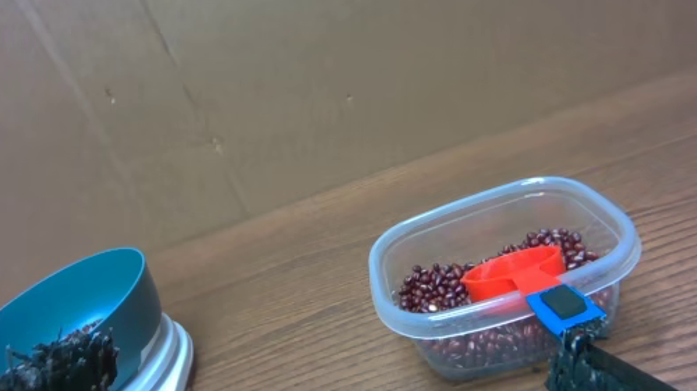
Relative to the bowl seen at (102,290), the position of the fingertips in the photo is lower.
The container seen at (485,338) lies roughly 7.4 inches from the fingertips.
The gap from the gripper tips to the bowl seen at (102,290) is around 16.5 inches.
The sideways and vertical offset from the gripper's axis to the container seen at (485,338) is 3.3 inches right and 4.3 inches down.
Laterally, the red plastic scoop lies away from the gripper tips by 4.3 inches right.
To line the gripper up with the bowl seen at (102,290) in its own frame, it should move 9.1 inches left and 7.8 inches down.
